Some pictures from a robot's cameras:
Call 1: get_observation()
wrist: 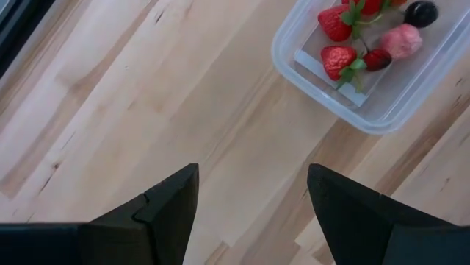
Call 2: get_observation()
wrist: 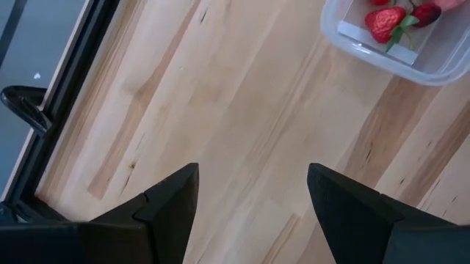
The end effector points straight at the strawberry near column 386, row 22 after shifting one hundred twenty-four millimetres right and seventy-seven millimetres up.
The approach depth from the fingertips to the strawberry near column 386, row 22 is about one hundred thirty-nine millimetres.
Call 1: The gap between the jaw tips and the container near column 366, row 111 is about one hundred seventy-eight millimetres.
